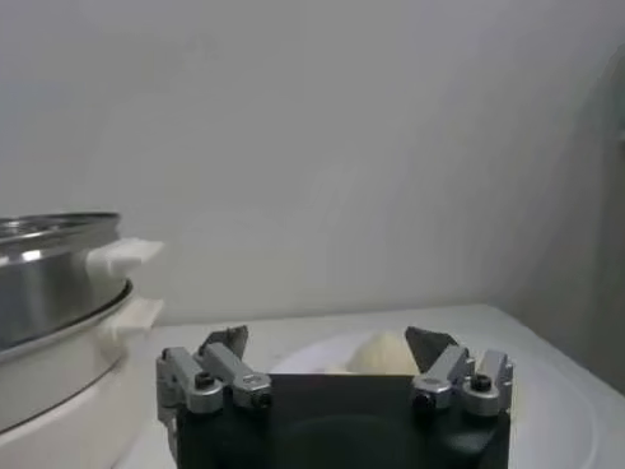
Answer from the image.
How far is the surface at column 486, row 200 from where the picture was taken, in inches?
28.0 in.
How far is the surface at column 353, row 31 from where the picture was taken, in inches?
25.5 in.
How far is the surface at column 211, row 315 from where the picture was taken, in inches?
28.2 in.
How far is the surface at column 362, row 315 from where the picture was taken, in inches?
28.5 in.
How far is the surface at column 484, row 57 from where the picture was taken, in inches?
26.3 in.
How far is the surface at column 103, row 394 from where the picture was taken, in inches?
14.0 in.
